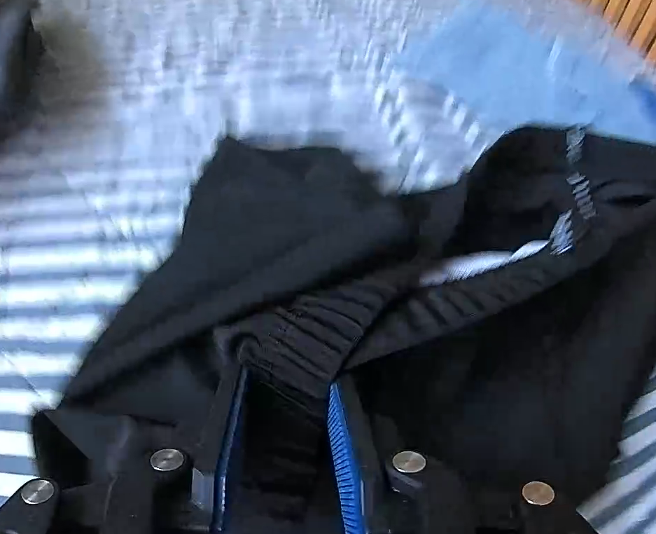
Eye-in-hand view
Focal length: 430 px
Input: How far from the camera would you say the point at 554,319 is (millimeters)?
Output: 190 mm
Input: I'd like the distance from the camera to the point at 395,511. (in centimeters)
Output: 7 cm
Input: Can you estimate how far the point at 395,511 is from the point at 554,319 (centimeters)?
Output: 15 cm
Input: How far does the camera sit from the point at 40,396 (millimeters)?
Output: 181 mm
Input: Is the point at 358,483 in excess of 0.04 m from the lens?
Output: Yes
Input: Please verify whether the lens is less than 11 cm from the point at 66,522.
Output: Yes
